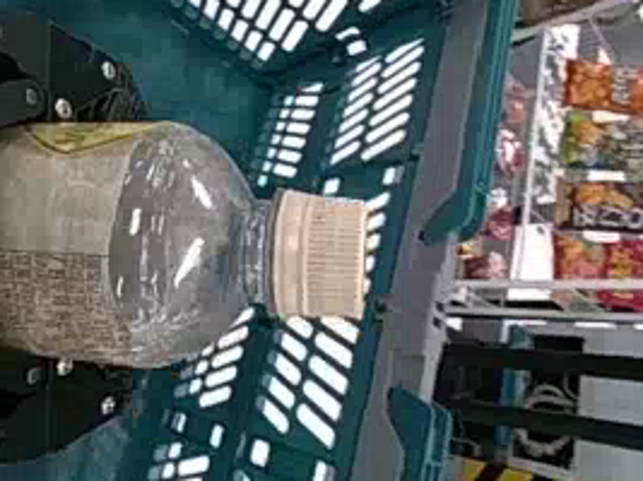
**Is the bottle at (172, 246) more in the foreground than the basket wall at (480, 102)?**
yes

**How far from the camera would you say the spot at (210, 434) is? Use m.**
about 0.343 m

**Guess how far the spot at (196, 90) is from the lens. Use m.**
about 0.433 m

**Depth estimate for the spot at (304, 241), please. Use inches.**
about 5.2 in

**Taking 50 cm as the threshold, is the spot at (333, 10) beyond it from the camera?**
no

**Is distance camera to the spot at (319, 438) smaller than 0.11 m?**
no

